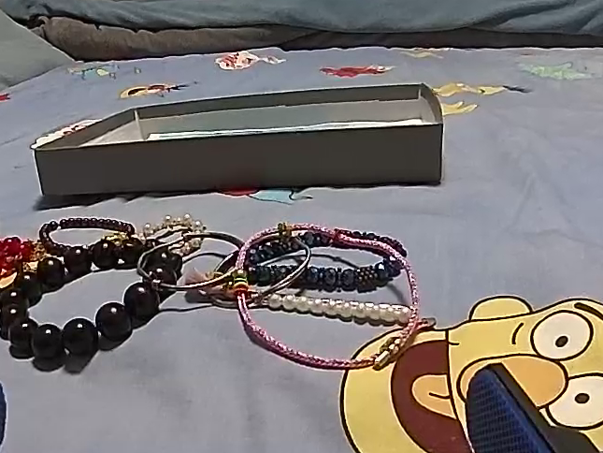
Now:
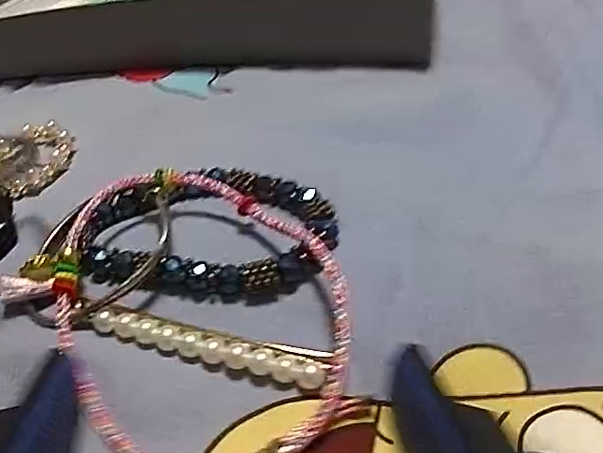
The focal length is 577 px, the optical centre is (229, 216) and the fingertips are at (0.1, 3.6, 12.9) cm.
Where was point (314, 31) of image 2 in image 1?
[357, 159]
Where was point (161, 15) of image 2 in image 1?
[234, 149]
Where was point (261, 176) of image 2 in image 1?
[352, 230]
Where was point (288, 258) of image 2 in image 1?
[382, 265]
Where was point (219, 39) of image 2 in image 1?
[283, 166]
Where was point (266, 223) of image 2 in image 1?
[364, 249]
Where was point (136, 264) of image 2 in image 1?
[286, 273]
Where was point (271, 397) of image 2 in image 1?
[385, 329]
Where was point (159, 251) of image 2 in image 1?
[304, 264]
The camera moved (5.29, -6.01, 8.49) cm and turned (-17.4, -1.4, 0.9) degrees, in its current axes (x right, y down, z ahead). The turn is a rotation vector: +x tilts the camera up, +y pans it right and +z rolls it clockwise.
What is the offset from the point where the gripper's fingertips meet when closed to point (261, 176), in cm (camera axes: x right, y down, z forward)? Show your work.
In image 1: (352, 230)
Lens distortion: small
Without the rotation = (352, 230) rotated by (17.4, 1.4, -0.9) degrees = (371, 48)
Disparity in y = 48 − 176 = -128 px
Pixels from centre = 48 − 216 = -168 px
Depth = (focal length × move down − pixels from centre × move ahead) / disparity = (577 × (-6.01) − (-168) × 8.49) / (-128) = (-3467.77 − (-1426.32)) / (-128) = -2041.45 / (-128) = 15.9 cm
Right of the camera = (x − centre x) × depth / focal length = (261 − 229) × 15.9 / 577 = 0.9 cm
Down from the camera = (y − centre y) × depth / focal length = (176 − 216) × 15.9 / 577 = -1.1 cm
From the fingertips = (right, down, depth) − fingertips = (0.9, -1.1, 15.9) − (0.1, 3.6, 12.9) = (0.8, -4.7, 3.0) cm
Between the fingers? no
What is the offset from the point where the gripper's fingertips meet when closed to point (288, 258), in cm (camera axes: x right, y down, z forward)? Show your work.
In image 1: (382, 265)
Lens distortion: small
Without the rotation = (382, 265) rotated by (17.4, 1.4, -0.9) degrees = (400, 85)
Disparity in y = 85 − 258 = -173 px
Pixels from centre = 85 − 216 = -131 px
Depth = (focal length × move down − pixels from centre × move ahead) / disparity = (577 × (-6.01) − (-131) × 8.49) / (-173) = (-3467.77 − (-1112.19)) / (-173) = -2355.58 / (-173) = 13.6 cm
Right of the camera = (x − centre x) × depth / focal length = (288 − 229) × 13.6 / 577 = 1.4 cm
Down from the camera = (y − centre y) × depth / focal length = (258 − 216) × 13.6 / 577 = 1.0 cm
From the fingertips = (right, down, depth) − fingertips = (1.4, 1.0, 13.6) − (0.1, 3.6, 12.9) = (1.3, -2.6, 0.7) cm
Between the fingers? no
